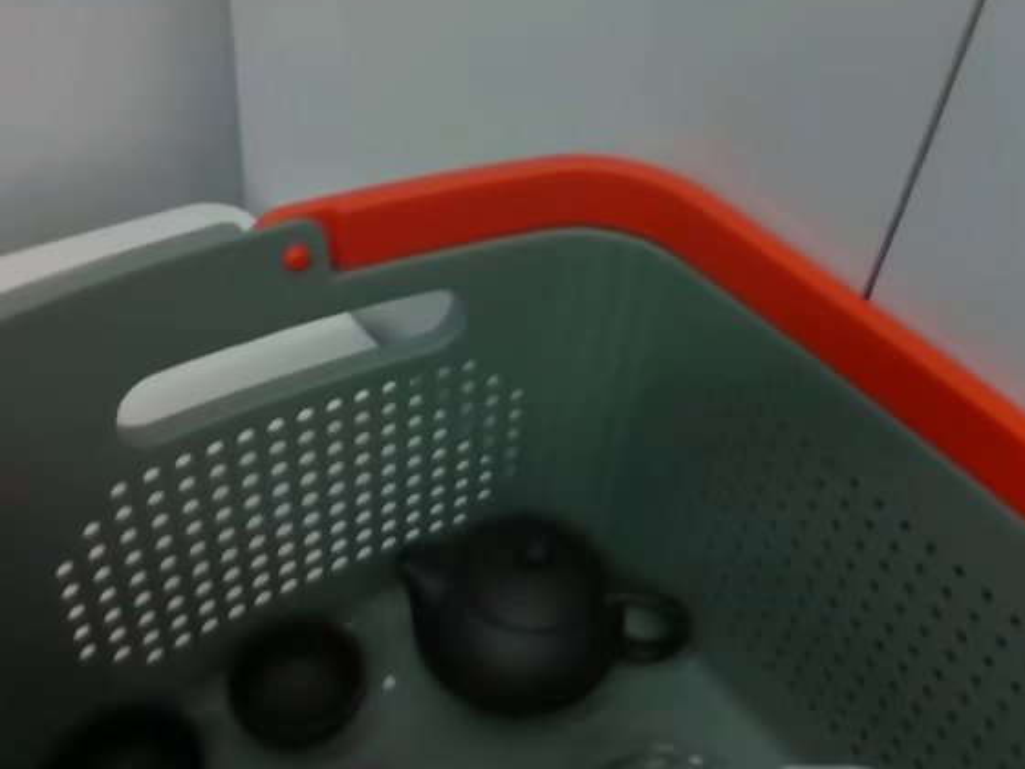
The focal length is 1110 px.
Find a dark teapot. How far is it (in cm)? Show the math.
Position in the image: (518, 612)
Opposite edges: (514, 515), (576, 700)
Size in the image = sqrt((576 - 514)**2 + (700 - 515)**2) = 195 px
Actual size ~ 7.9 cm
Distance from the camera = focal length * actual size / size in the image = 1110 * 7.9 / 195 = 45.0 cm
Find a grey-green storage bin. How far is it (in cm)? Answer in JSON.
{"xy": [917, 586], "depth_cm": 35.3}
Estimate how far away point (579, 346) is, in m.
0.42
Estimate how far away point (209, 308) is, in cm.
32.8
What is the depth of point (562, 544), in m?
0.46
